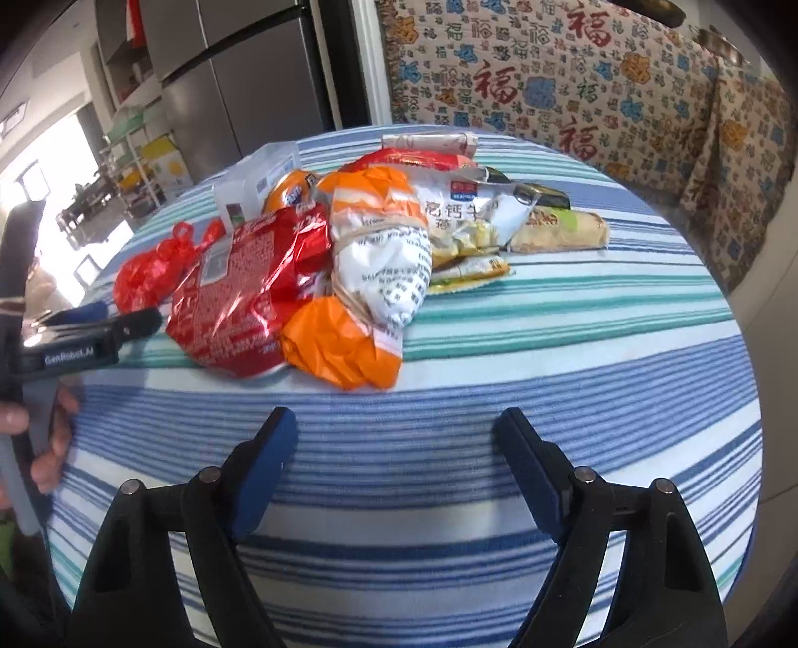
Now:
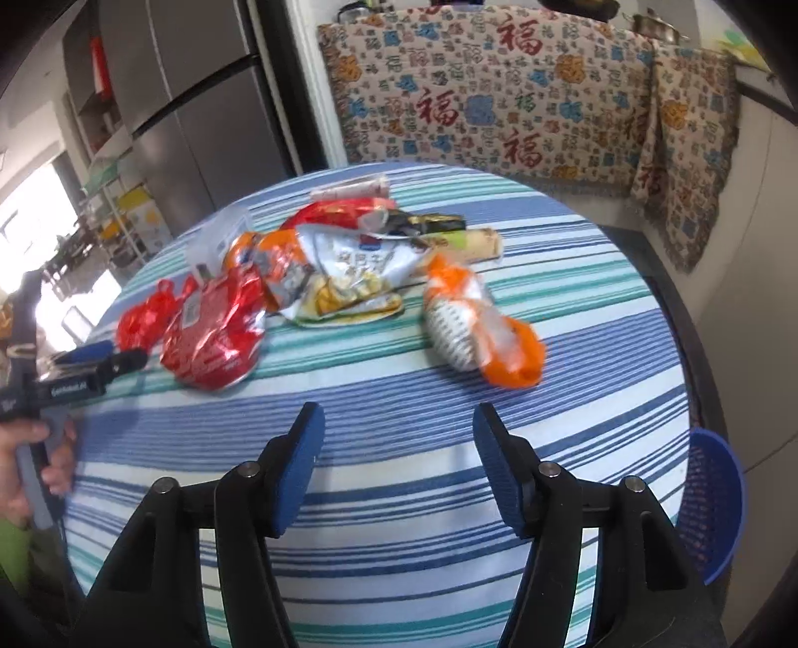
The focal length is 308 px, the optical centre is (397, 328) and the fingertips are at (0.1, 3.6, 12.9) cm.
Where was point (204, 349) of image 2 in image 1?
[232, 319]
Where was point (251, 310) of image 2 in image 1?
[308, 268]
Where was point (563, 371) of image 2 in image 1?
[677, 395]
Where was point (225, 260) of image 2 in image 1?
[267, 202]
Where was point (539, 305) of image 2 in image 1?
[645, 313]
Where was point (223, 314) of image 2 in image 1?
[266, 270]
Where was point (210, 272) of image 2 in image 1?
[245, 215]
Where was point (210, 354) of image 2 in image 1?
[241, 328]
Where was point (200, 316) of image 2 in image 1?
[229, 270]
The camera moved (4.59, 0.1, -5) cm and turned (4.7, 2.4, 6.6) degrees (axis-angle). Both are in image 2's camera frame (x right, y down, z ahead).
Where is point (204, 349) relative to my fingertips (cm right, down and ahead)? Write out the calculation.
Same point in image 1: (232, 319)
Lens distortion: too large to triangulate
Estimated depth ≈ 16.9 cm
Right of the camera ≈ -12.4 cm
Down from the camera ≈ 1.3 cm
From the fingertips = (right, down, depth) − fingertips = (-12.4, 1.3, 16.9) − (0.1, 3.6, 12.9) = (-12.5, -2.3, 4.0) cm
If I closed now, would that point be between the fingertips? no
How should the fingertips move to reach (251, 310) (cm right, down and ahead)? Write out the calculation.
Same point in image 1: (308, 268)
Lens distortion: too large to triangulate
Estimated depth ≈ 18.5 cm
Right of the camera ≈ -9.5 cm
Down from the camera ≈ -1.2 cm
From the fingertips = (right, down, depth) − fingertips = (-9.5, -1.2, 18.5) − (0.1, 3.6, 12.9) = (-9.6, -4.8, 5.6) cm
If I closed now, would that point be between the fingertips? no
